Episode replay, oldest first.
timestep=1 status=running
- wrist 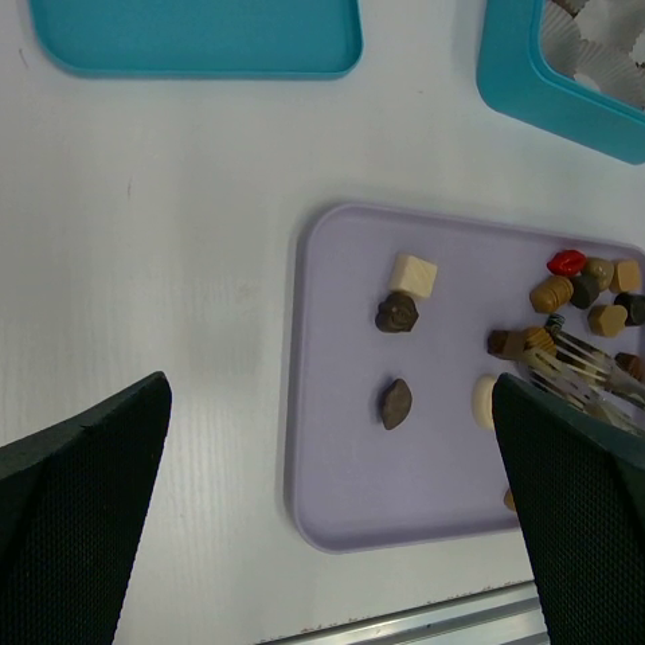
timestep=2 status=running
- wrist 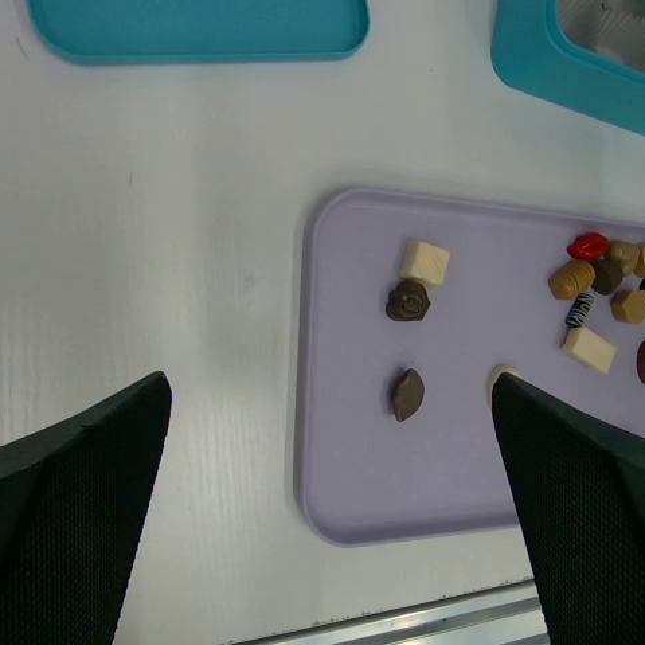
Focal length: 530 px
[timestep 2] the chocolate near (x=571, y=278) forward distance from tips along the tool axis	7 in
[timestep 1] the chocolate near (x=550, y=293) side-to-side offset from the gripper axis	Right 6 in
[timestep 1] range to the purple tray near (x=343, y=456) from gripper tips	8 in
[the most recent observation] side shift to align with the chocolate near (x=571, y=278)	Right 7 in
